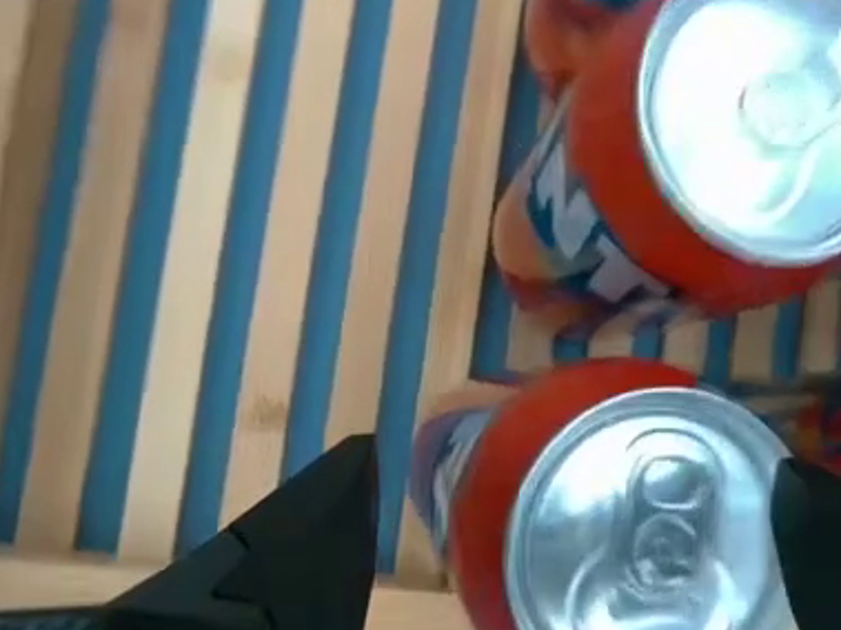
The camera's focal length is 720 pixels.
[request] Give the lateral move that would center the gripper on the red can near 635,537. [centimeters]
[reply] That's 0.5 cm right.
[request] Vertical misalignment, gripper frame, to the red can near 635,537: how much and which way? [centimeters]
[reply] Approximately 0.5 cm down.
